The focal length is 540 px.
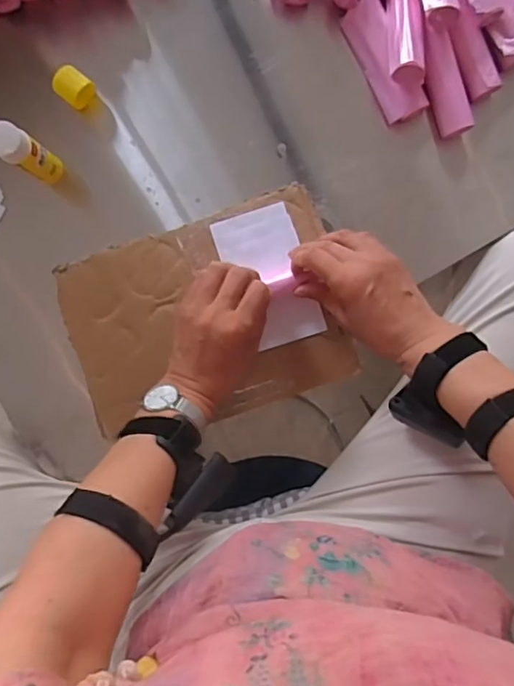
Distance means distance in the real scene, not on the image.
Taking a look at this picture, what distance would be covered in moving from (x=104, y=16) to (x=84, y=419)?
0.44 m

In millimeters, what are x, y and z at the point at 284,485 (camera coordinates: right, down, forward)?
(31, 161, 616)

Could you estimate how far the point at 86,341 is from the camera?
1.821 ft

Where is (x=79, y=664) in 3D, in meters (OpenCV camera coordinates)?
(-0.106, 0.192, 0.327)

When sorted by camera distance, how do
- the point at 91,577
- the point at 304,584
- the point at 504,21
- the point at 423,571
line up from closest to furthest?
the point at 91,577 → the point at 304,584 → the point at 423,571 → the point at 504,21

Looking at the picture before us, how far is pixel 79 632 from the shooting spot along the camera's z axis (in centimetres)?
33.0

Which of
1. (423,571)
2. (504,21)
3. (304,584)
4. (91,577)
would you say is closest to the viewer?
(91,577)

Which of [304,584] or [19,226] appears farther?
[19,226]

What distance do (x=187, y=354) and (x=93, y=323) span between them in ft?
0.41

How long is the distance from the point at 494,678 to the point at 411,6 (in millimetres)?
547

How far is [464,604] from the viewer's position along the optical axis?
43.3 cm

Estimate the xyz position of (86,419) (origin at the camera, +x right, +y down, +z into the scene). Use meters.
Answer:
(-0.182, 0.082, 0.579)

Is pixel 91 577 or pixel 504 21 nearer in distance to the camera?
pixel 91 577

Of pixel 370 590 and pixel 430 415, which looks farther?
pixel 430 415

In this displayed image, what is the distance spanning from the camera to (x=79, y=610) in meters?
0.33

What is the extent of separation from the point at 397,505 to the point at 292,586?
6.89 inches

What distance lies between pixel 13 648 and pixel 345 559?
23.0 cm

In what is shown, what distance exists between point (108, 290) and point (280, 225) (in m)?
0.19

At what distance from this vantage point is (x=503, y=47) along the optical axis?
533mm

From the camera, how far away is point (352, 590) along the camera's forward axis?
1.282 feet

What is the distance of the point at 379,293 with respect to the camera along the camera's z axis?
462mm

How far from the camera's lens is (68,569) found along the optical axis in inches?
13.46

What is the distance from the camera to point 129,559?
38.1 centimetres
